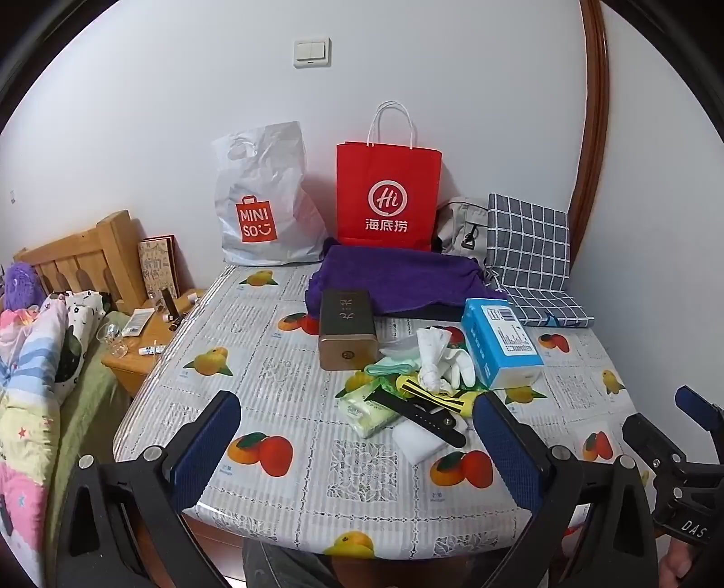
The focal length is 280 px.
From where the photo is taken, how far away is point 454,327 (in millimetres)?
484

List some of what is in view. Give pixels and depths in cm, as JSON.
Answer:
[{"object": "purple towel", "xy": [398, 280], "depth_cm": 58.6}, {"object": "white plastic bag", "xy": [262, 203], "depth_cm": 49.8}, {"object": "knotted white cloth", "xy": [429, 357], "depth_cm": 32.6}, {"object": "red paper bag", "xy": [389, 195], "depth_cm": 56.9}, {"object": "black strap", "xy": [426, 414], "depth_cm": 30.9}, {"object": "counter", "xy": [280, 489], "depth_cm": 26.0}]

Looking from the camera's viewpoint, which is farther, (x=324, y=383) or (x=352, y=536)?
(x=324, y=383)

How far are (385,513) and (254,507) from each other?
14.5 centimetres

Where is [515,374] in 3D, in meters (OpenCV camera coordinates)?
(0.230, 0.088, 0.353)

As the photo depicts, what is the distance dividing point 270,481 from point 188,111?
2.849 ft

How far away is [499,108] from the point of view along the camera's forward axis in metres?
0.501

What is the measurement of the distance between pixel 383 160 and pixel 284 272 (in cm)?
32.6

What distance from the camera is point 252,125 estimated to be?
0.557m

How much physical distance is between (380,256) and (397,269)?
0.051 meters

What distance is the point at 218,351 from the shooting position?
41.6 cm

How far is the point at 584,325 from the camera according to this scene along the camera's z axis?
489 mm

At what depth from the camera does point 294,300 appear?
0.527 m

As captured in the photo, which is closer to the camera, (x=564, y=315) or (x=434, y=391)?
(x=434, y=391)

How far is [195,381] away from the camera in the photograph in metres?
0.361

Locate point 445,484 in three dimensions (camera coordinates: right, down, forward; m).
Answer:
(0.103, 0.198, 0.268)

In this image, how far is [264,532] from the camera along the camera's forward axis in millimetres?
217
